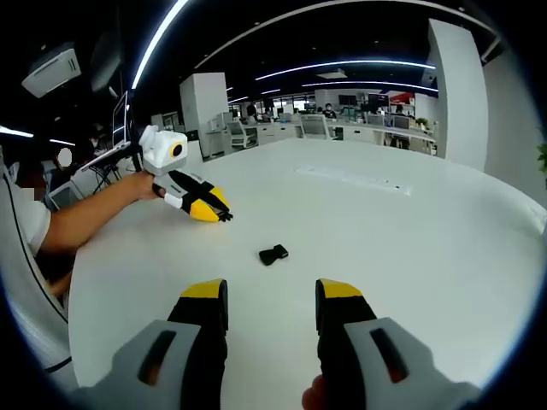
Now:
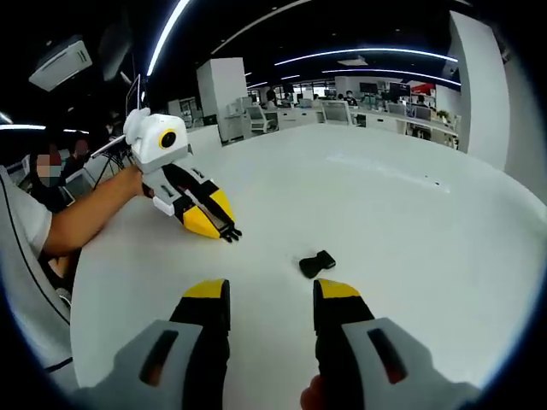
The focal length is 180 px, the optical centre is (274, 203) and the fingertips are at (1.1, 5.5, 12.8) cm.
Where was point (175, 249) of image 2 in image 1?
[170, 249]
